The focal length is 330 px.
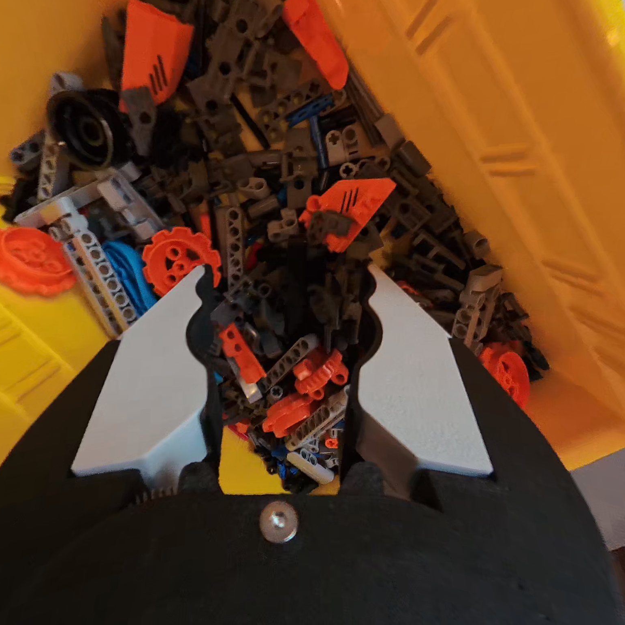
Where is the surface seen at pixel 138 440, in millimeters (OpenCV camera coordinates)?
(-35, 26, 65)

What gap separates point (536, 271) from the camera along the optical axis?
0.14 m

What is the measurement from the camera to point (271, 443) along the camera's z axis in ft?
0.72

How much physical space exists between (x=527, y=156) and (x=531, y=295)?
0.262ft

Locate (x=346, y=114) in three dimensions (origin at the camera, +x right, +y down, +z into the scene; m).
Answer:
(0.015, -0.091, 0.146)

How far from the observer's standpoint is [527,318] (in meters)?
0.18

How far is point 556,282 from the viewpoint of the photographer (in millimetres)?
131

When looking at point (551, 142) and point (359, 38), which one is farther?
point (359, 38)

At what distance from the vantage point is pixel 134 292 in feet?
0.55

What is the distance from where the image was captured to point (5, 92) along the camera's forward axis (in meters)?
0.11

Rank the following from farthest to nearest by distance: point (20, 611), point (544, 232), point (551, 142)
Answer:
1. point (544, 232)
2. point (551, 142)
3. point (20, 611)

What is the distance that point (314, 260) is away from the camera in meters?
0.15

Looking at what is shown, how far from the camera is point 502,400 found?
7.8 cm

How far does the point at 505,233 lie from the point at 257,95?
12.4cm

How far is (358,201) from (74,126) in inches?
5.10

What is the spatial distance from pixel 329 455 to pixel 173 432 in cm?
18.0

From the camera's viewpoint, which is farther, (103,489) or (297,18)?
(297,18)

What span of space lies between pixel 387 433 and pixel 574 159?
0.270 feet

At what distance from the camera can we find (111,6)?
0.11 meters

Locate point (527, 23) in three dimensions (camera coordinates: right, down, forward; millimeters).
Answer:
(45, -61, 69)

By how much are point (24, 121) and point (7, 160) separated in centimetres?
2.5

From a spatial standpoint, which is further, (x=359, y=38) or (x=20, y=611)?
(x=359, y=38)

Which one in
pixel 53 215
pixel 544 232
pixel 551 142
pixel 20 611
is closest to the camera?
pixel 20 611
